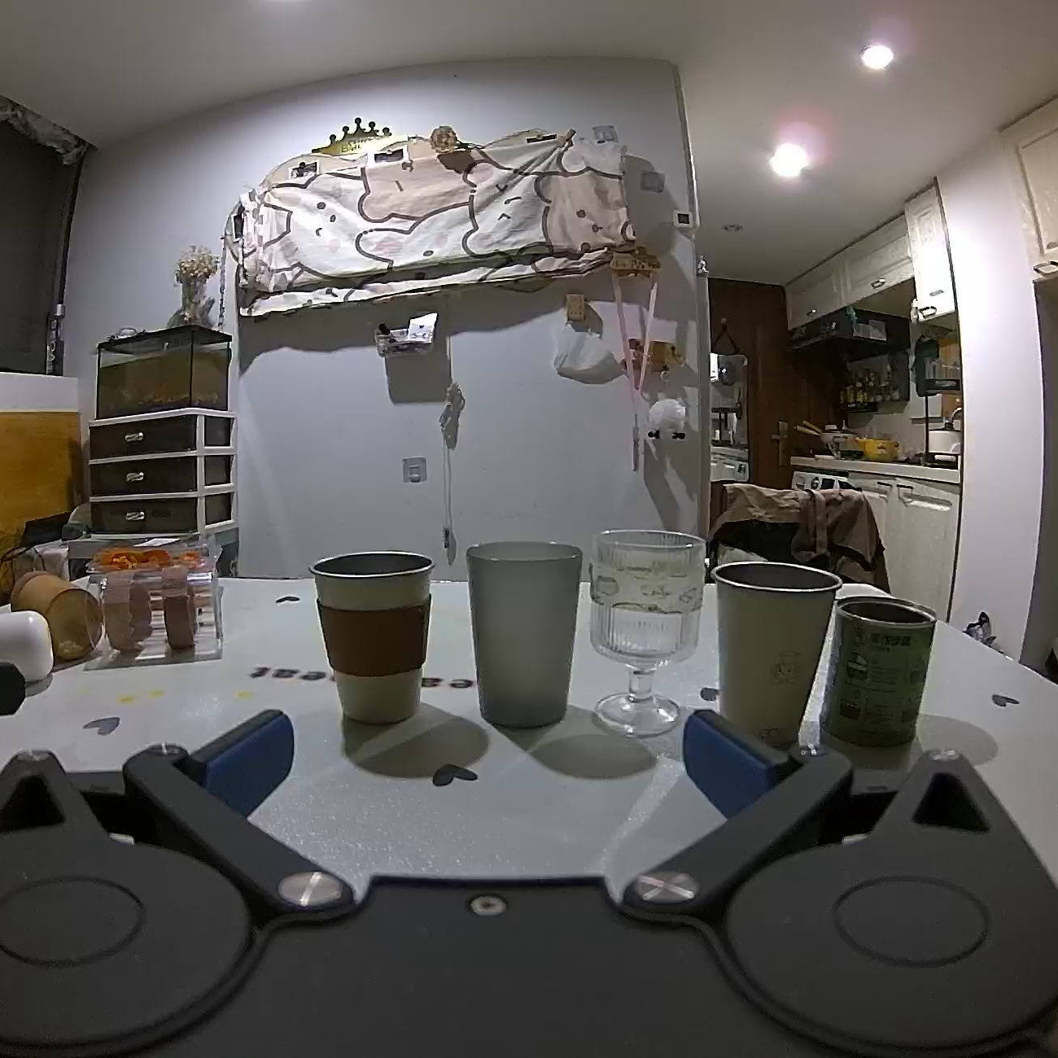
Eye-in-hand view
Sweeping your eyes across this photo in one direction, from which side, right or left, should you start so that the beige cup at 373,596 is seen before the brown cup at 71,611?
right
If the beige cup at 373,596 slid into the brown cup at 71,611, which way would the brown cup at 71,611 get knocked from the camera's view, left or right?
left
